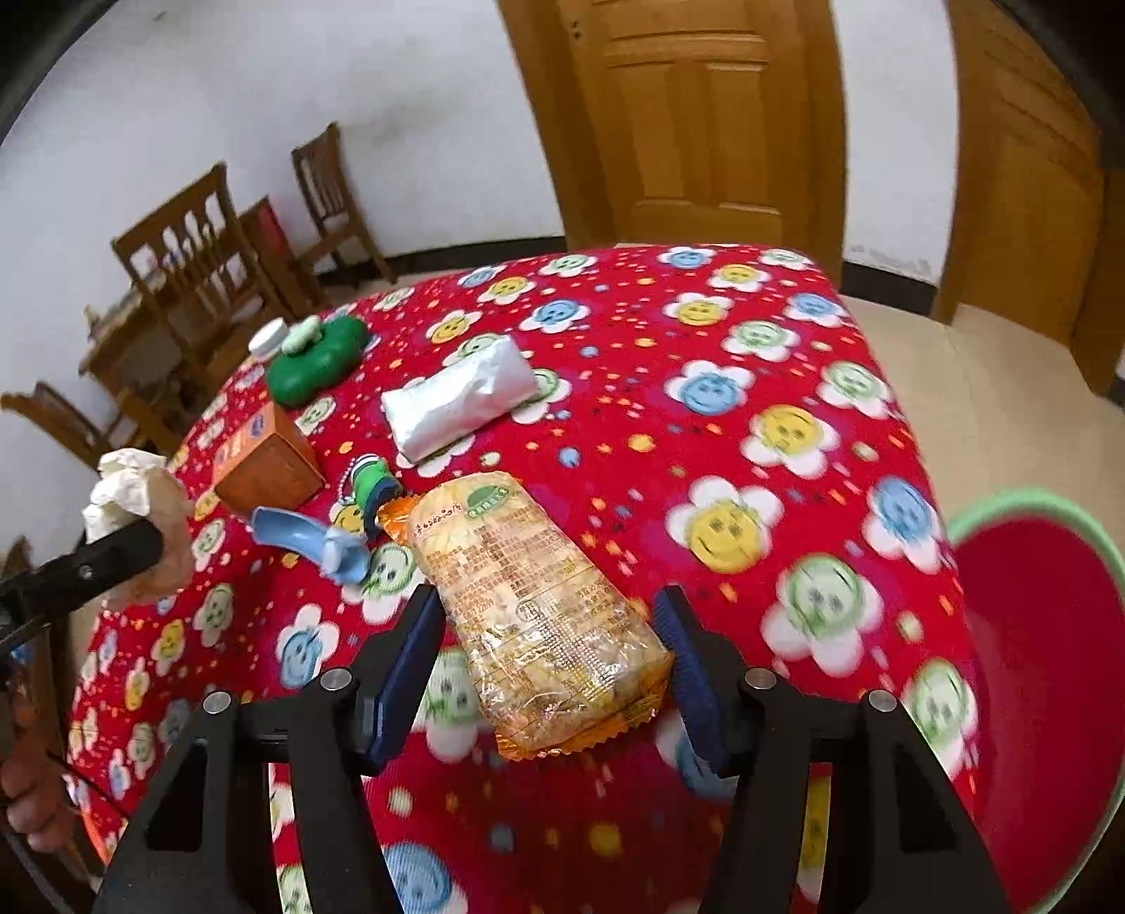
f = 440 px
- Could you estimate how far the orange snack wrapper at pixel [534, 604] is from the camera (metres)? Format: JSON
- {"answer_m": 0.104}
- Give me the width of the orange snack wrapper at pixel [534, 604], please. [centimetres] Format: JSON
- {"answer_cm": 4.0}
